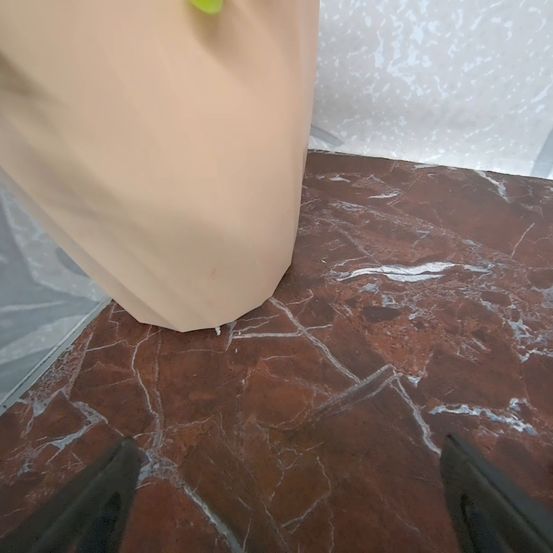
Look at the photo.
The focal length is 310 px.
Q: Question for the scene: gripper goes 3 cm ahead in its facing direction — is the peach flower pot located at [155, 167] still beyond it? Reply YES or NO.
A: YES
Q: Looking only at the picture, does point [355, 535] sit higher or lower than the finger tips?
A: Point [355, 535] is lower in the picture.
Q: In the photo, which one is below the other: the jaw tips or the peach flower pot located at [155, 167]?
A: In the photo, the jaw tips are below the peach flower pot located at [155, 167].
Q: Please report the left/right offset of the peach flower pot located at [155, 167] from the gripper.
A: Should be 5.4 cm left.
